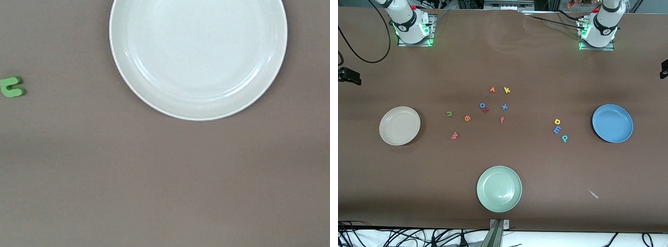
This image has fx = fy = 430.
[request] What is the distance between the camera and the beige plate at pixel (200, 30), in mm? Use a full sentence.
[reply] The picture puts the beige plate at pixel (200, 30) at a depth of 492 mm.
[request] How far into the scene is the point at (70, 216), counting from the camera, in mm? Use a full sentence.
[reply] The point at (70, 216) has a depth from the camera of 607 mm.
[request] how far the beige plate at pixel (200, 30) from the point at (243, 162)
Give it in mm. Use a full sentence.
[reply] The beige plate at pixel (200, 30) and the point at (243, 162) sit about 178 mm from each other.
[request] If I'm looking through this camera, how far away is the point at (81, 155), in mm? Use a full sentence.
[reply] In this image, the depth of the point at (81, 155) is roughly 573 mm.
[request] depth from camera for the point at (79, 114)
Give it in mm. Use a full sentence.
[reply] The z-distance from the camera to the point at (79, 114) is 553 mm.
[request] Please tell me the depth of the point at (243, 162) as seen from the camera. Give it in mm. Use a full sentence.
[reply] The camera sees the point at (243, 162) at a depth of 547 mm.
